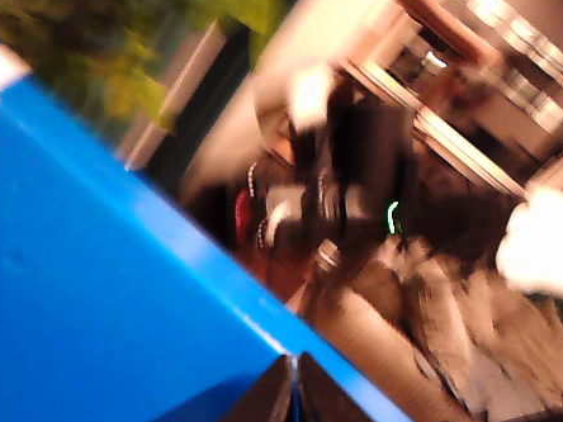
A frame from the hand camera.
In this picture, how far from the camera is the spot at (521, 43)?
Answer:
230 centimetres.
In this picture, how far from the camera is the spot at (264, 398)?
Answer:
10 centimetres.
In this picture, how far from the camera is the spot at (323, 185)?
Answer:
40 centimetres.
